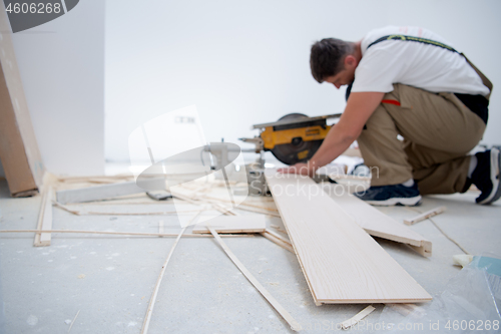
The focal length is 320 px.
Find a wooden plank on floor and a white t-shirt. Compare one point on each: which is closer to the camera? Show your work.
Wooden plank on floor: at (338, 248), depth ≈ 76.6 cm
White t-shirt: at (413, 64), depth ≈ 125.7 cm
Compare the depths: 76.6 < 125.7
Closer to the camera: wooden plank on floor
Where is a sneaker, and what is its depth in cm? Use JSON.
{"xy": [391, 195], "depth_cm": 134.3}
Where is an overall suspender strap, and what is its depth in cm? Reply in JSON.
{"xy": [439, 45], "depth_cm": 126.9}
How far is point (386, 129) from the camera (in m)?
1.337
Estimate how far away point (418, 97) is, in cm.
129.4
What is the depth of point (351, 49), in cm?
135.0
